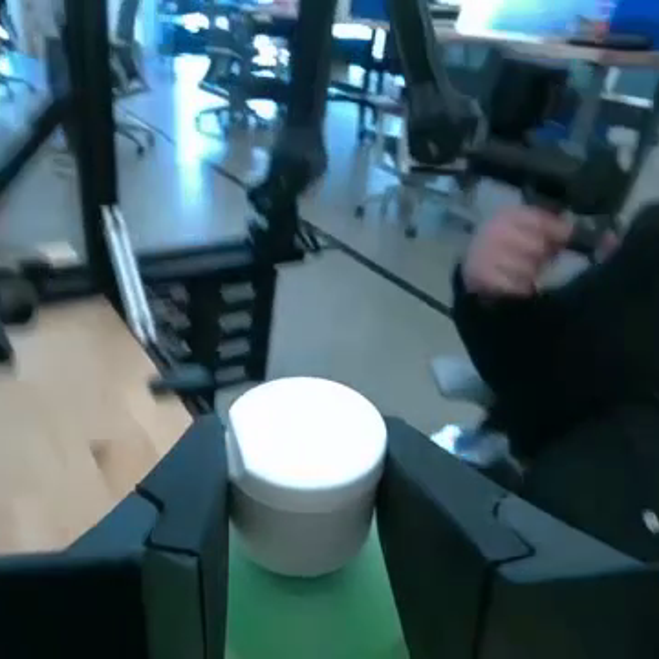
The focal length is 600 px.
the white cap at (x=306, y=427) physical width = 24 millimeters.
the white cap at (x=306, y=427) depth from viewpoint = 95 millimeters.
